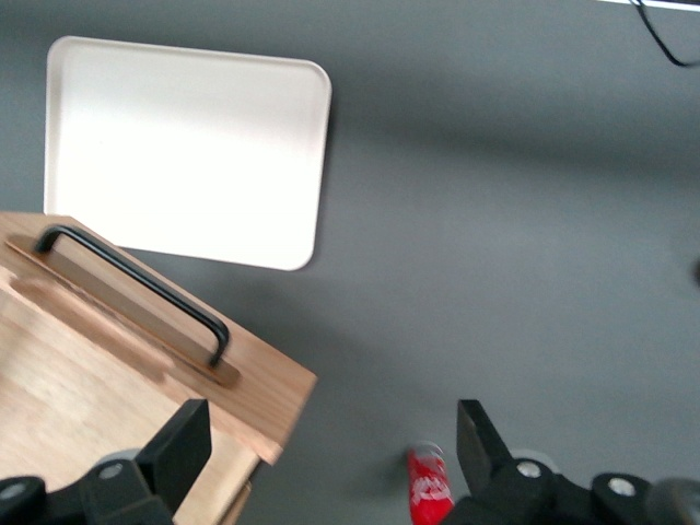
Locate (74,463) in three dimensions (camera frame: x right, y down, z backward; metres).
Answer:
(-0.267, 0.191, -0.398)

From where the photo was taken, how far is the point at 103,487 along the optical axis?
0.093m

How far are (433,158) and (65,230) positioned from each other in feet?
1.356

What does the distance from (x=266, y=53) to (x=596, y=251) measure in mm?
504

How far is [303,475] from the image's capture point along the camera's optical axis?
616mm

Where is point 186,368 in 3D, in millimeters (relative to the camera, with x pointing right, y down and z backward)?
(-123, 77, -307)

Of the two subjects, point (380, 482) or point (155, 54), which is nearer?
point (155, 54)

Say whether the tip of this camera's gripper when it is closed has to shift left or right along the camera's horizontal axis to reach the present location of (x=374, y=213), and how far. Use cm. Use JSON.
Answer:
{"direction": "right", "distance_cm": 3.5}

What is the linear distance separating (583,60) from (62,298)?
2.009 feet

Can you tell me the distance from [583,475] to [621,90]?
0.520 metres

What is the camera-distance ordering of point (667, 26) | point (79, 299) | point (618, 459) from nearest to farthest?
point (79, 299), point (667, 26), point (618, 459)

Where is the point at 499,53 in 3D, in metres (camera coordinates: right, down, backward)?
(0.182, -0.266, -0.529)

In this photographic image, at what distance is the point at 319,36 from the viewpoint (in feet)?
1.776

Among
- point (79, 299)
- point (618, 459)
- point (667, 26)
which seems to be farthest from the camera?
point (618, 459)

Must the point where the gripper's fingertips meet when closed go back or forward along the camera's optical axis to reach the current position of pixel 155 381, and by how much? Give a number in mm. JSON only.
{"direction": "forward", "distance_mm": 127}

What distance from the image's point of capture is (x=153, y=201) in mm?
579

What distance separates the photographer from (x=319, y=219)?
0.568m

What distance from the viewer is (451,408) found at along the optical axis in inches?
23.13

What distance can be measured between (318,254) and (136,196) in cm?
26.6

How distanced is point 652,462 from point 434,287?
0.389 m

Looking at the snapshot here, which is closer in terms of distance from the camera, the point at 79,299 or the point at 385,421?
the point at 79,299

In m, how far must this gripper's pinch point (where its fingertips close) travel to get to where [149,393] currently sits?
0.297

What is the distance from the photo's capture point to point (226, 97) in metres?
0.556

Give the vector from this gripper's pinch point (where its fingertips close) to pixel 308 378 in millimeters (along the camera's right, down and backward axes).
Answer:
(-36, 61, -260)

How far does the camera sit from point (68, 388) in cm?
38.9

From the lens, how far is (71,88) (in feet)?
1.867
